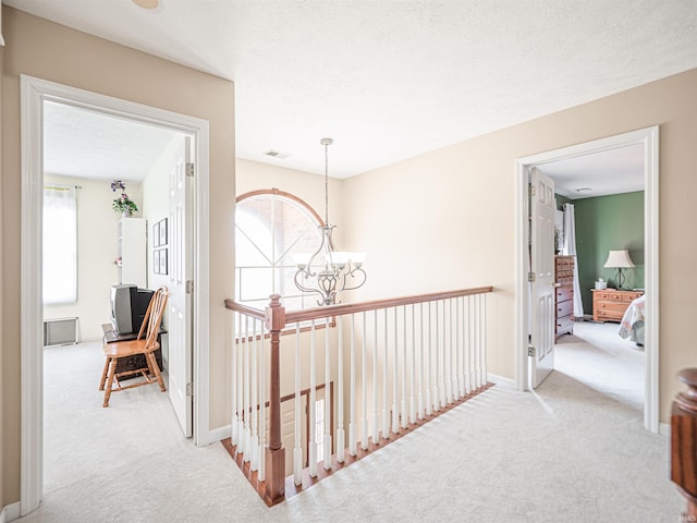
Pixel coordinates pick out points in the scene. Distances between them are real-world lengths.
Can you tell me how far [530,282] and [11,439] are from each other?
11.9ft

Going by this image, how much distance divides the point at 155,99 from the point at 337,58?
112 cm

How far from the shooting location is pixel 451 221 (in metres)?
3.53

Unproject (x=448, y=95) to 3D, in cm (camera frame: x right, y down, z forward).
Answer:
(74, -124, 246)

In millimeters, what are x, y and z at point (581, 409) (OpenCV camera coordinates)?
(1830, 1162, 2598)

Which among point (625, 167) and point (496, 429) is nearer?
point (496, 429)

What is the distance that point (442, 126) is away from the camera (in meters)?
3.04

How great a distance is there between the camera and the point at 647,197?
2.32m

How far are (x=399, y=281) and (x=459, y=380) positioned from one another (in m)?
1.55

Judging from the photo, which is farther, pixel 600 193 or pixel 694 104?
pixel 600 193

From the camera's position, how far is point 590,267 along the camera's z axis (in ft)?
22.0

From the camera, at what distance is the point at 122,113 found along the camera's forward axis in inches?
73.4

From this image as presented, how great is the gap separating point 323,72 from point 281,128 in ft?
3.34

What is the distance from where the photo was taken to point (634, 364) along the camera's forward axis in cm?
373

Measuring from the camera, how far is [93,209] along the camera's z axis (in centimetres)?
508

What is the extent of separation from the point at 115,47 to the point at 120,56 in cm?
5

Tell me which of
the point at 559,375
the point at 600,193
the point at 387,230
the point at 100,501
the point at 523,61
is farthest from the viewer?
the point at 600,193

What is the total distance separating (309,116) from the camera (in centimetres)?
280

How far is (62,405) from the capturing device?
2.77 m

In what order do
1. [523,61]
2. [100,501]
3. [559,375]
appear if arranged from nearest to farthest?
[100,501]
[523,61]
[559,375]

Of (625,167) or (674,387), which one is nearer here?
(674,387)

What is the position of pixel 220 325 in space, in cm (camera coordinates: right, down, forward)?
(-85, 42, 220)

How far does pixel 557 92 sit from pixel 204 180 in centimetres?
257
